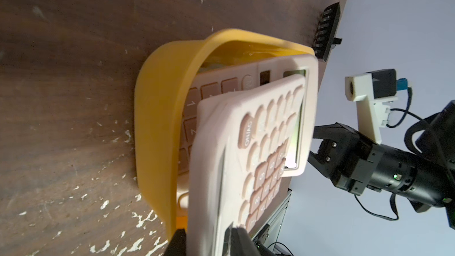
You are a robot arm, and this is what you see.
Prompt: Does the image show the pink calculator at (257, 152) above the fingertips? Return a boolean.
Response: true

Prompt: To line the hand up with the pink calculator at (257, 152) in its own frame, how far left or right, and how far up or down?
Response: right: 2.6 centimeters, up: 3.3 centimeters

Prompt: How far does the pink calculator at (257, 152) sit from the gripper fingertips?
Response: 4.7 centimeters

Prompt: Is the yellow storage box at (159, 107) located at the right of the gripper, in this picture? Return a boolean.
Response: false

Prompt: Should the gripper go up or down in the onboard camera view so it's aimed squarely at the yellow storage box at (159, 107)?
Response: up

